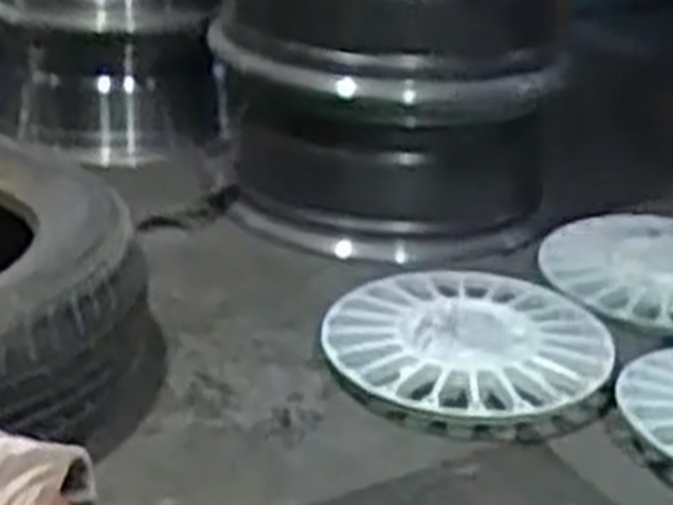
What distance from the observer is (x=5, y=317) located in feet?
3.93

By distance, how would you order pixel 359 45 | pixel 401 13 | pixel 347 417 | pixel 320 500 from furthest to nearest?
pixel 359 45 > pixel 401 13 > pixel 347 417 > pixel 320 500

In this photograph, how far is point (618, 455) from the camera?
127.3cm

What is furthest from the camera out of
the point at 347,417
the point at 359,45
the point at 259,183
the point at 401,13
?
the point at 259,183

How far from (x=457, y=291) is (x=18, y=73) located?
968 millimetres

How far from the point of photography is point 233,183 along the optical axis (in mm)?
1964

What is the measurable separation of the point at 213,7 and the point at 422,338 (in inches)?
29.12

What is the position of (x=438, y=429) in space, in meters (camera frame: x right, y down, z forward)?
(0.105, 0.184, 1.295)

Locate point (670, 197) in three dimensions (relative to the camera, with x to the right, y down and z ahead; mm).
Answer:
(532, -87, 1982)

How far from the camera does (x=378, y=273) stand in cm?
157.8

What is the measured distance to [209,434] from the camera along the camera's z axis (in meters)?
1.27

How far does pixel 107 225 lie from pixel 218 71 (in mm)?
735

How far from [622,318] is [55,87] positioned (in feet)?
3.70

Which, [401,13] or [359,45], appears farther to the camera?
[359,45]

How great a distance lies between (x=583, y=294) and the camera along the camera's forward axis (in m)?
1.54

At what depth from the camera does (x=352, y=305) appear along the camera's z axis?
1470 millimetres

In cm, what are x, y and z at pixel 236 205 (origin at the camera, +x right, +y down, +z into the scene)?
(-14.8, -6.9, 186.1)

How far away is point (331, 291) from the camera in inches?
63.84

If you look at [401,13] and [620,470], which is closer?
[620,470]

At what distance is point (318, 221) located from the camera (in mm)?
1854

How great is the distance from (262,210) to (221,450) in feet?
2.13

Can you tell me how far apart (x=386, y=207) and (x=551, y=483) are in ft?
2.11

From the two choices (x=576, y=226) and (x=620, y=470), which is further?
(x=576, y=226)
